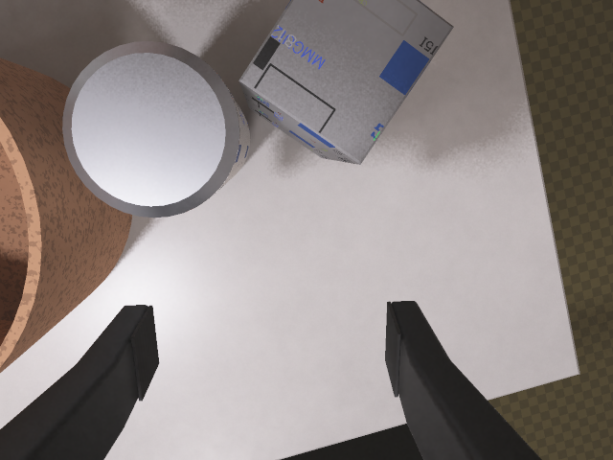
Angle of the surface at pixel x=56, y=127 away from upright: 0°
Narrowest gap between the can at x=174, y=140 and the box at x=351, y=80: 0.004 m
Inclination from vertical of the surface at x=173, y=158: 90°
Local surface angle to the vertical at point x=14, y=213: 90°
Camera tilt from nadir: 10°
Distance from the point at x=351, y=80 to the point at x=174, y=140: 0.058 m
